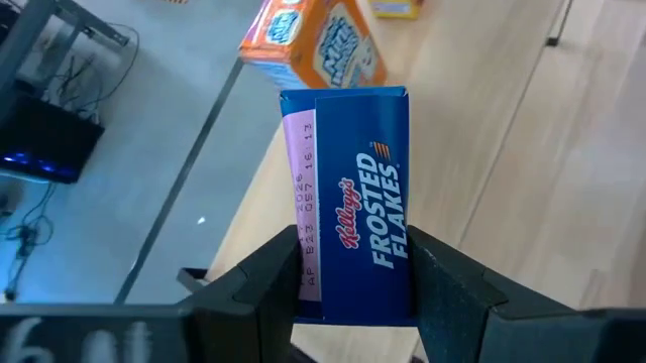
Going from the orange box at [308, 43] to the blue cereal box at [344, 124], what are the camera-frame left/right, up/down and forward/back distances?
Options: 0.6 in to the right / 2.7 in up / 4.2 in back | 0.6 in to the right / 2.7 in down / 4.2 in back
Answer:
0.6 in to the right / 2.7 in down / 4.2 in back
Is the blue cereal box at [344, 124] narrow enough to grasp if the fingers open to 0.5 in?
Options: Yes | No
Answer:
No
